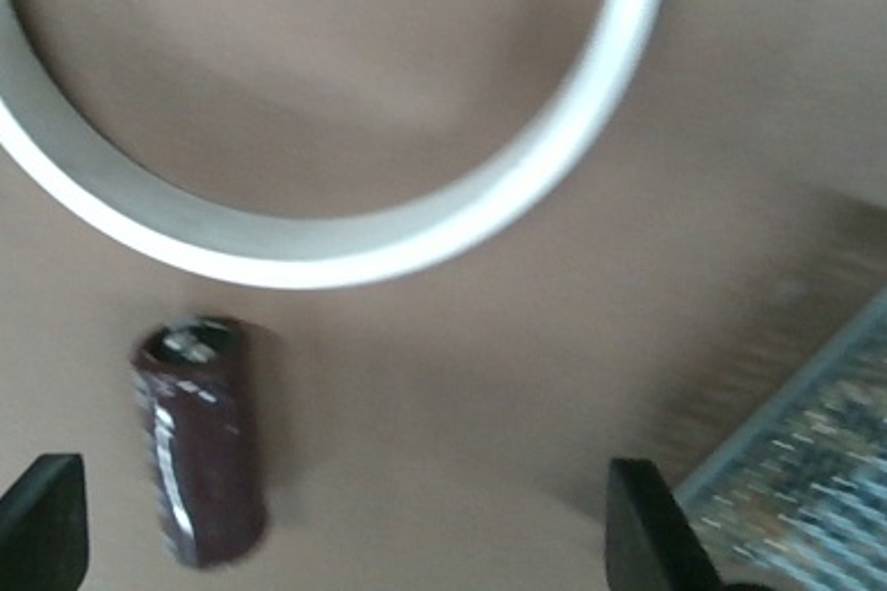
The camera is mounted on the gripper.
Question: Is the width of the dark brown electrolytic capacitor over 15 mm?
Answer: yes

Question: Vertically in the frame, which direction is the dark brown electrolytic capacitor from the white curved bracket: down or up?
Answer: down

Question: which way must the dark brown electrolytic capacitor travel sideways to end up centred in the photo?
Answer: right

